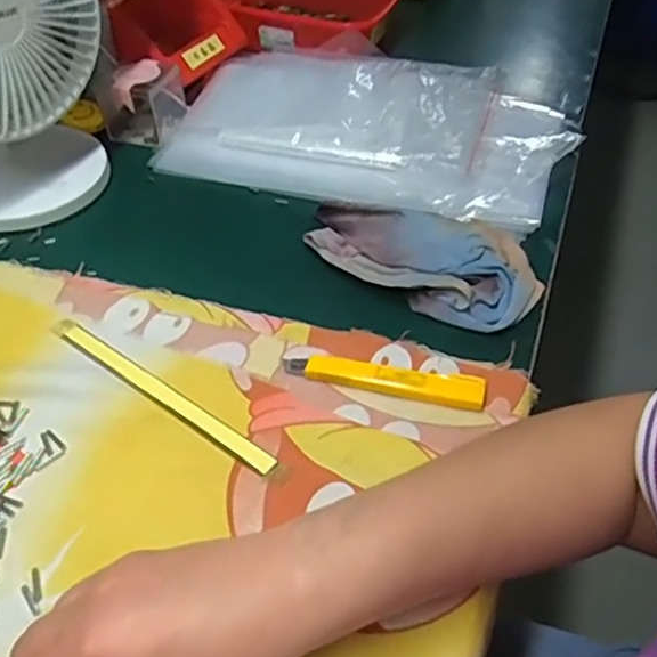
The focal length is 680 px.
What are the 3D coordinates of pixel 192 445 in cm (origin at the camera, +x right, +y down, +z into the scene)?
(-7.9, 6.8, 40.3)

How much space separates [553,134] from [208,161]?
12.60 inches

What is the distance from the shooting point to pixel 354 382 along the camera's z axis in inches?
16.89

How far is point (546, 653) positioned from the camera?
0.556 metres

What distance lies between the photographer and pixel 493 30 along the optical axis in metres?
0.967

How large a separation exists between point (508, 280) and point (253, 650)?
1.044 feet

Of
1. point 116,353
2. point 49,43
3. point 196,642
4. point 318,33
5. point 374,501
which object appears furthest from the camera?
point 318,33

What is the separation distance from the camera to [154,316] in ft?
1.572

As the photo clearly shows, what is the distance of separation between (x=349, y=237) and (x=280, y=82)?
8.26 inches

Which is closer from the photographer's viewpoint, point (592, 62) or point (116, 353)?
point (116, 353)

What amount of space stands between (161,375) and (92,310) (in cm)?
8.1

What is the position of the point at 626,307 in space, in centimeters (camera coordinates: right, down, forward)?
(85.3, -6.0, 188.7)

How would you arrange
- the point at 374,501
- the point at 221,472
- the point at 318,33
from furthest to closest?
1. the point at 318,33
2. the point at 221,472
3. the point at 374,501

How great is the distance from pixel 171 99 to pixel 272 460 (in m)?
0.402

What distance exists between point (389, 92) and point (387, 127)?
0.048m

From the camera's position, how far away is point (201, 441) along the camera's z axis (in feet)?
1.328

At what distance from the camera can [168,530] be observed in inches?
14.52

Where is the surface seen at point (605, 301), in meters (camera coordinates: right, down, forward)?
(0.788, -0.076, 1.883)

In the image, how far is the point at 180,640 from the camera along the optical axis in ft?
0.851

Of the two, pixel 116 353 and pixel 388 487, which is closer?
pixel 388 487

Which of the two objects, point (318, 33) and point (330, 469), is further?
point (318, 33)

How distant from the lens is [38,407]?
0.427 metres

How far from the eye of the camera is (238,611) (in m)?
0.265
